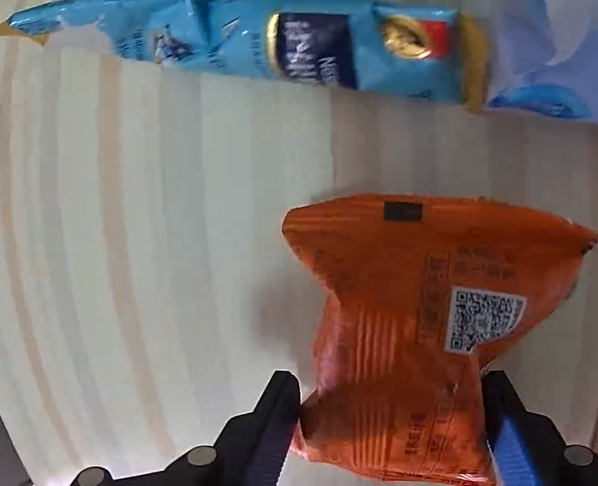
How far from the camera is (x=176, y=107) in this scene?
117 mm

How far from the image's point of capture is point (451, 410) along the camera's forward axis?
0.085 meters

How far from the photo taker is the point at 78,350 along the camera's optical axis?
14.5 cm

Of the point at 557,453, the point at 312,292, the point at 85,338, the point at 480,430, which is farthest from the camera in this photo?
the point at 85,338

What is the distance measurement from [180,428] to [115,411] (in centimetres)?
3.3

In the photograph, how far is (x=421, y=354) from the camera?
3.45 inches

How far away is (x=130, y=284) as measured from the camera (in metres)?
0.131

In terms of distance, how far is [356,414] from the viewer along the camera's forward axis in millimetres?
93

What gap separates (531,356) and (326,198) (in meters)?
0.077

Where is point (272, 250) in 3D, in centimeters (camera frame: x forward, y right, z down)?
(11.6, -0.8, 0.2)

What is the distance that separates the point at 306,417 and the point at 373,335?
3.1 centimetres

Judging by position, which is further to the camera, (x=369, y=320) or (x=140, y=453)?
(x=140, y=453)

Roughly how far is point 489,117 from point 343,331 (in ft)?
0.223

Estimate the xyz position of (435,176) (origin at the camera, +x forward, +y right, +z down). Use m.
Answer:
(0.100, 0.036, -0.018)

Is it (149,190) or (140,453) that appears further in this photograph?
(140,453)

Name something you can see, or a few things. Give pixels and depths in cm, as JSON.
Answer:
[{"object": "orange packet", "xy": [423, 333], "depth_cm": 8.8}]

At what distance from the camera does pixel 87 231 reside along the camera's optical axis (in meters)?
0.133

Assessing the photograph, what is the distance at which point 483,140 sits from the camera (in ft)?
0.312
